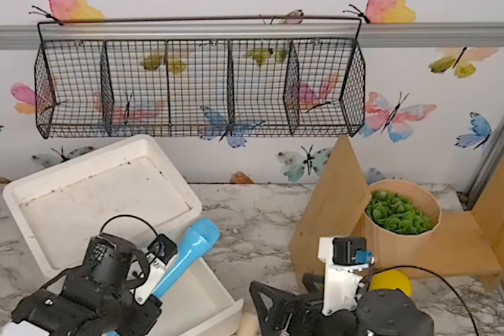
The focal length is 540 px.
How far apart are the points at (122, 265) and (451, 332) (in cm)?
69.0
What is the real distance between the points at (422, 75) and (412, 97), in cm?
5.2
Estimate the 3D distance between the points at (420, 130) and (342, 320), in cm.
68.4
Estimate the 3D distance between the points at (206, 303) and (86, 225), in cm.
25.5
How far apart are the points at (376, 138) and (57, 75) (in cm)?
66.9
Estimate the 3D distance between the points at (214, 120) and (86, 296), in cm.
62.9
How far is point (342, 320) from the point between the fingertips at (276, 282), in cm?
12.2
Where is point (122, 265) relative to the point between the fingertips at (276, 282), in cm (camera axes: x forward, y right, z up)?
-8.5, -19.5, 2.6
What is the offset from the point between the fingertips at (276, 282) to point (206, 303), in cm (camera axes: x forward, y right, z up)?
23.2, -8.6, -5.2
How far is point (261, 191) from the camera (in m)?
1.246
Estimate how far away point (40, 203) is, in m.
0.890
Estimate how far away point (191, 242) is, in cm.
82.2
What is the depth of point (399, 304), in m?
0.541
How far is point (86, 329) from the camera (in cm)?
58.0
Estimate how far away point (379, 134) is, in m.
1.159
